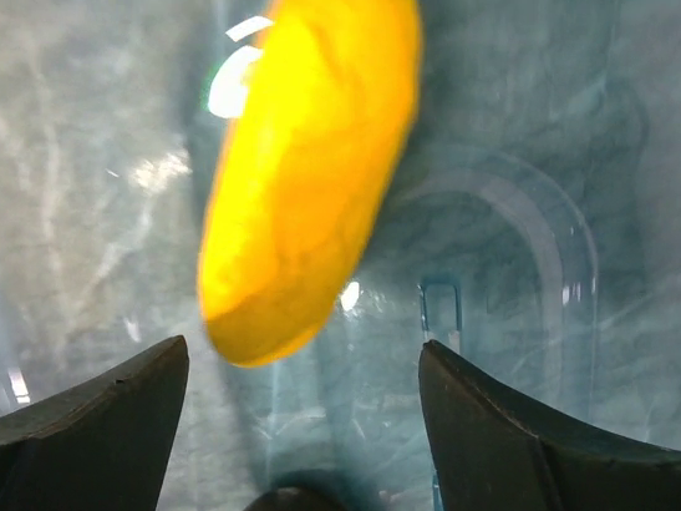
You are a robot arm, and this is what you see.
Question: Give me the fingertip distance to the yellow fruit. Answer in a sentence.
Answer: The separation between the fingertips and the yellow fruit measures 6.0 cm.

